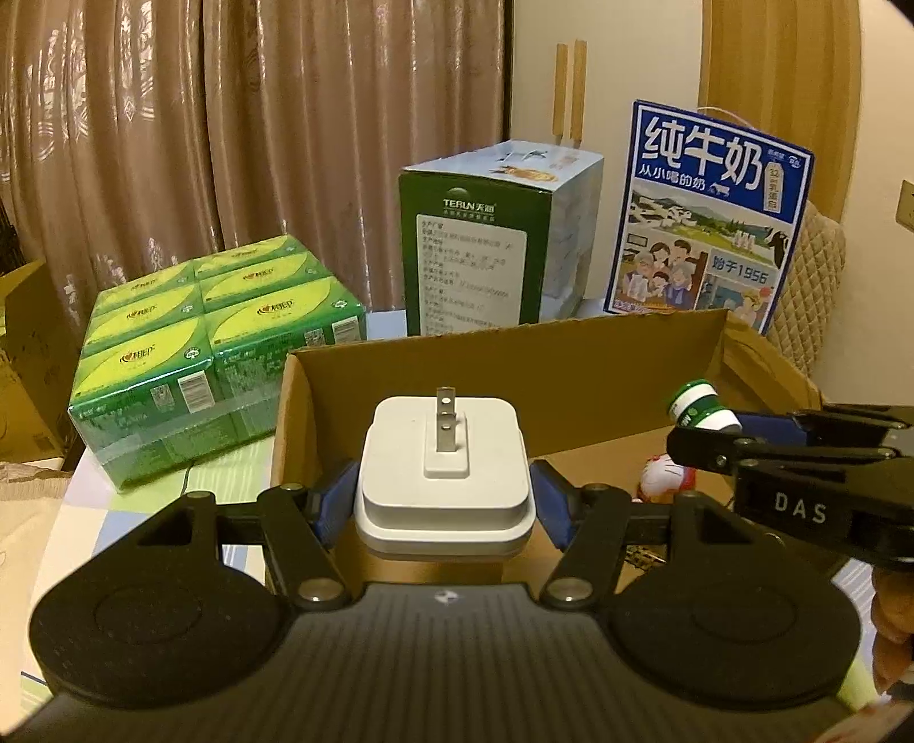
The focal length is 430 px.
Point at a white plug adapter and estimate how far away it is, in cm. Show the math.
Location: (445, 488)
Endpoints: (359, 476), (528, 472)
Span in pixels = √((528 - 359)² + (476 - 472)²) = 169 px
Physical span ≈ 5.3 cm
Distance from the camera = focal length · physical span / span in pixels = 430 · 5.3 / 169 = 13.5 cm
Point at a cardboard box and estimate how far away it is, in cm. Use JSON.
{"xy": [500, 225], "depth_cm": 30.2}
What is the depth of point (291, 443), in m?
0.188
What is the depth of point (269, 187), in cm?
110.1
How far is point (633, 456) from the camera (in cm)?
33.7
